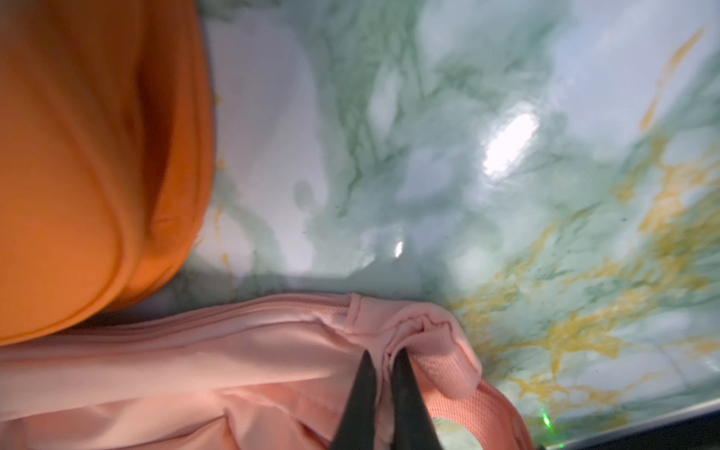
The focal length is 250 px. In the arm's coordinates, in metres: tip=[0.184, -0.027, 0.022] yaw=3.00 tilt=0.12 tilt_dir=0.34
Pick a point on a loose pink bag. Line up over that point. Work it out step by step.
Loose pink bag: pixel (195, 371)
Going straight down, the gripper lands at: (379, 320)
Error right in the image ≈ -0.072 m
Error up in the image ≈ -0.009 m
Image right, in the arm's axes = (cos(yaw), sin(yaw)) = (cos(3.00), sin(3.00)) = (-0.990, 0.141)
Image up, in the arm's axes = (-sin(yaw), cos(yaw)) = (-0.141, -0.990)
Move = error right × image right + error up × image up = -0.072 × (-0.990, 0.141) + (-0.009) × (-0.141, -0.990) = (0.073, -0.001) m
New position = tip + move = (0.184, -0.027) + (0.073, -0.001) = (0.257, -0.028) m
Length of the move = √(0.073² + (-0.001)²) = 0.073 m
Lined up before moving (within 0.02 m)? 0.073 ≥ 0.02, so no
